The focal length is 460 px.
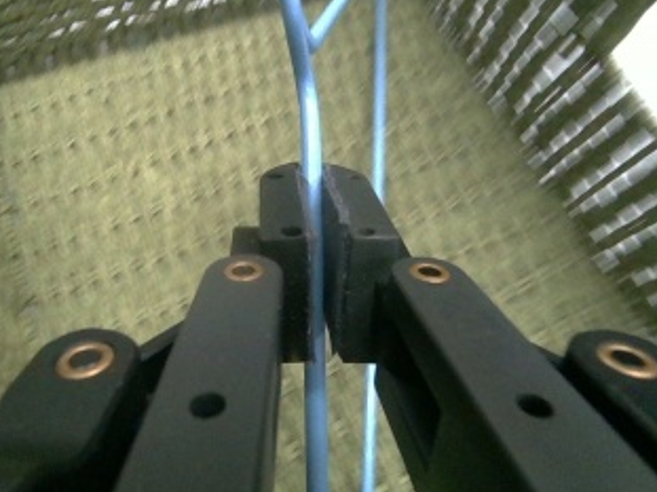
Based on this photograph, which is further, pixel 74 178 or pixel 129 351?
pixel 74 178

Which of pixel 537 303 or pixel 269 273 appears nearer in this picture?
pixel 269 273

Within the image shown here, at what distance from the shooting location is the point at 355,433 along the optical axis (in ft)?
0.62

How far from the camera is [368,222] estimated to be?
0.09m

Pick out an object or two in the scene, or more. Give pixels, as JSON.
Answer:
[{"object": "blue wire", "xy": [313, 153]}]

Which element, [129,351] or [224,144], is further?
[224,144]

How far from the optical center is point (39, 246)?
0.20 metres

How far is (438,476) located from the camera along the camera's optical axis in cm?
6.8

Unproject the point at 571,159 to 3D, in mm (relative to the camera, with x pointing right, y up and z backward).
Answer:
(111, 40, -222)

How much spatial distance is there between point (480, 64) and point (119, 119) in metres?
0.19

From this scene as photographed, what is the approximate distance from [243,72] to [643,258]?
20.9 centimetres

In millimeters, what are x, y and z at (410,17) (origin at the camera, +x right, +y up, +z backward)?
(47, 134, -274)

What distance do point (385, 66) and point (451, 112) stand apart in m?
0.04

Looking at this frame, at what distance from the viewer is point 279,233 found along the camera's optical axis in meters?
0.09

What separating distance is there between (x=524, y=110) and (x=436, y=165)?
0.167ft

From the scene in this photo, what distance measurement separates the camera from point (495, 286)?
217mm

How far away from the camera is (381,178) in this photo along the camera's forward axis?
0.23 meters

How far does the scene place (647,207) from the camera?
0.20m
